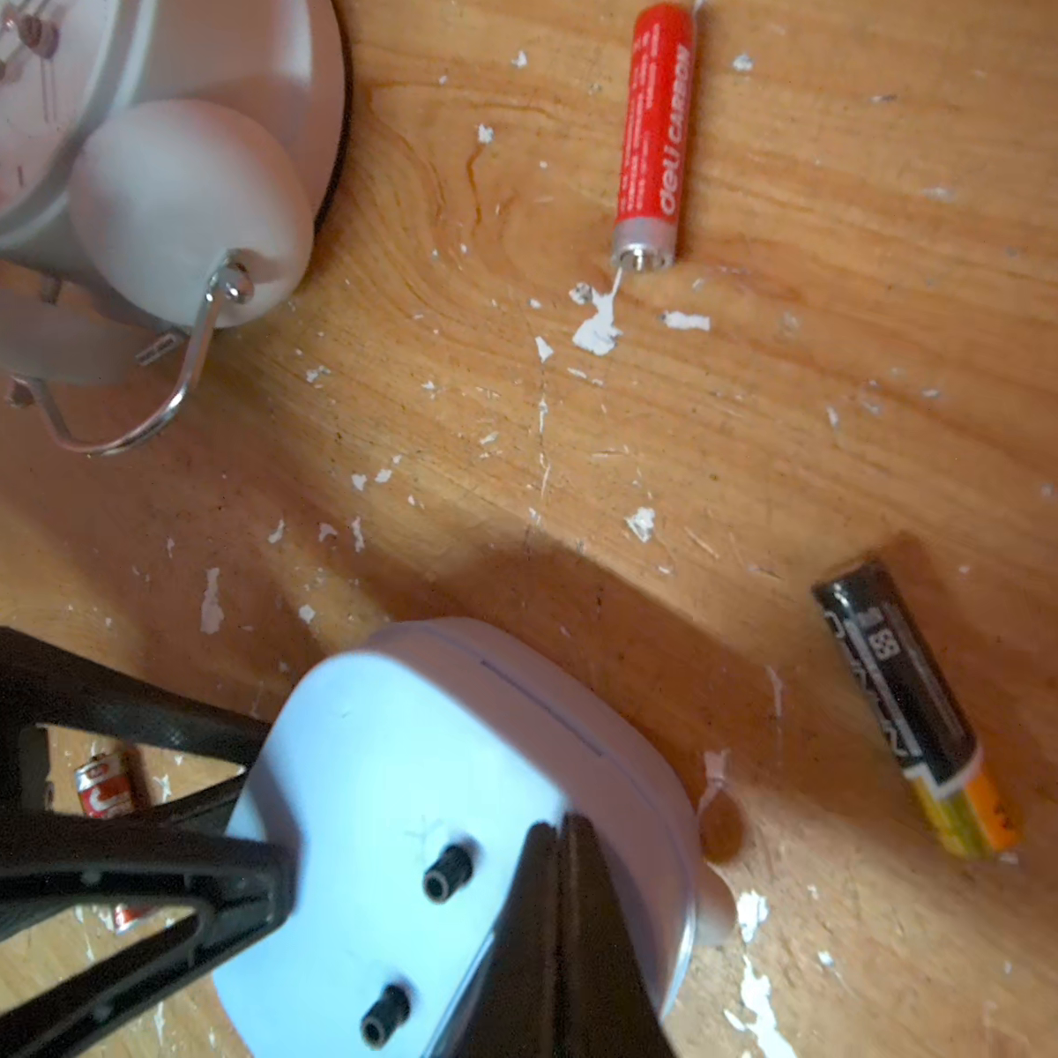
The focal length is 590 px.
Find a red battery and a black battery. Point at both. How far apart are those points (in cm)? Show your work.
Red battery: pixel (648, 138), depth: about 12.2 cm
Black battery: pixel (917, 707), depth: about 10.3 cm
Gap in the image plane: about 11.2 cm
Depth gap = 12.2 - 10.3 = 1.9 cm
Straight-line distance = sqrt(gap in the image plane^2 + depth gap^2) = sqrt(11.2^2 + 1.9^2) = 11.4 cm
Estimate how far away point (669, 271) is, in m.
0.134
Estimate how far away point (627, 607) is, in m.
0.135
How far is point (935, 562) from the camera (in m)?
0.114
